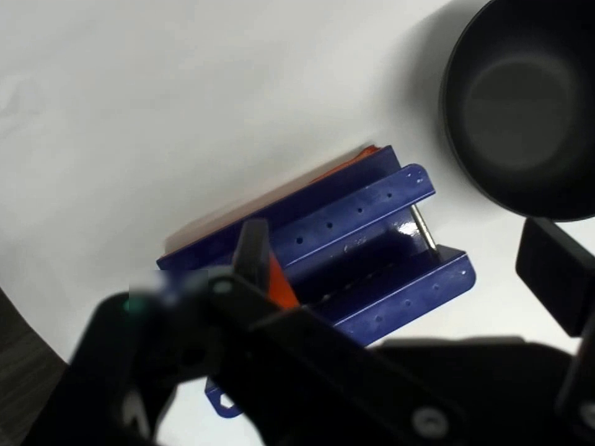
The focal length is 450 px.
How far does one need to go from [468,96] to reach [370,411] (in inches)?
13.38

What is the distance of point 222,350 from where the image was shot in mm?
102

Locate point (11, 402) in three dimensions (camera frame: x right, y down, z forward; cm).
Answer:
(-72.8, 45.9, 121.0)

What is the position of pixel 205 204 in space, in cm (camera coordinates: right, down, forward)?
(-7.0, -1.4, 35.2)

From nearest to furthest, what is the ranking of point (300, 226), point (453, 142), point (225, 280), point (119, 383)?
point (119, 383) < point (225, 280) < point (300, 226) < point (453, 142)

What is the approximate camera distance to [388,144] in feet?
1.174

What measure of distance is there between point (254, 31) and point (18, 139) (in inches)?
7.51

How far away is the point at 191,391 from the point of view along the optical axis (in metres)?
0.355

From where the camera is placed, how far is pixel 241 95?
35.3cm

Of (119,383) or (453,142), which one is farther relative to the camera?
(453,142)

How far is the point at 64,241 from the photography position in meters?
0.348

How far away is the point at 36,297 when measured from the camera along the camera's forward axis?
1.134 feet

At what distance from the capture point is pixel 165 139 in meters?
0.351

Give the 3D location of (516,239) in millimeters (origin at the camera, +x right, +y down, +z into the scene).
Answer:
(179, 13, 361)

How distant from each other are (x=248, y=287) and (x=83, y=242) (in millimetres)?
281

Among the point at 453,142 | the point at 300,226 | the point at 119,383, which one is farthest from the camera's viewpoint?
the point at 453,142

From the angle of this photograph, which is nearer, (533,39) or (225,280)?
(225,280)

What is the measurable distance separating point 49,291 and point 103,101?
0.146 metres

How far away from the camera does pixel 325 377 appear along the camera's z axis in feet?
0.246

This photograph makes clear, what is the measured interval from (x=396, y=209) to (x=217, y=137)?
0.495ft

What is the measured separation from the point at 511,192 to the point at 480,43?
0.119 meters

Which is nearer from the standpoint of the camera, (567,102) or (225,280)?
(225,280)

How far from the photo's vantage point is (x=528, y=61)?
0.357 metres
